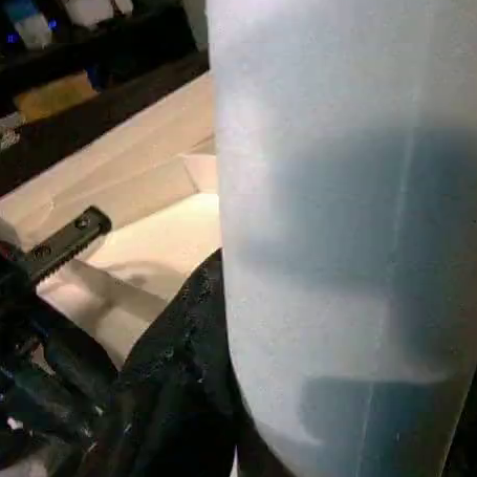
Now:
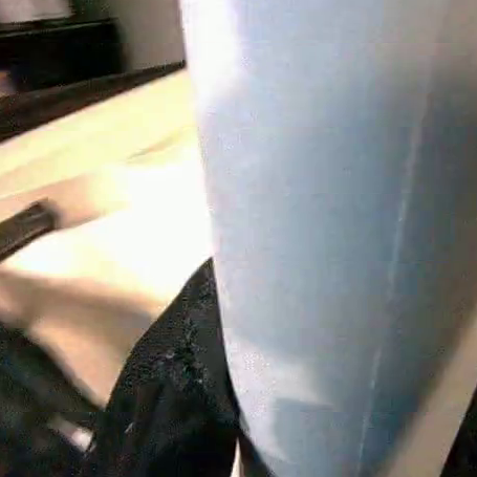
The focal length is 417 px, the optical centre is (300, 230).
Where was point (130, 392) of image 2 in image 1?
on the gripper
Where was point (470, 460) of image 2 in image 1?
on the gripper
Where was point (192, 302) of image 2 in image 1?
on the gripper
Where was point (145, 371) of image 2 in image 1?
on the gripper
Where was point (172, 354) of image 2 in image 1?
on the gripper
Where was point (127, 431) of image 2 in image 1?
on the gripper
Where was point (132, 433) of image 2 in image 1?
on the gripper
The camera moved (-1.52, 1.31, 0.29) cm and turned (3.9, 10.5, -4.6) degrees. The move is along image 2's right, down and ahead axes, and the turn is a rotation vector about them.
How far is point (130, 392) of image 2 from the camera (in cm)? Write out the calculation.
Same point in image 1: it moves with the camera, so can't triangulate
Depth by eye ≈ 6.3 cm
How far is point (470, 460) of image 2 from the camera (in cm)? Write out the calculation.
Same point in image 1: it moves with the camera, so can't triangulate
Depth by eye ≈ 7.2 cm
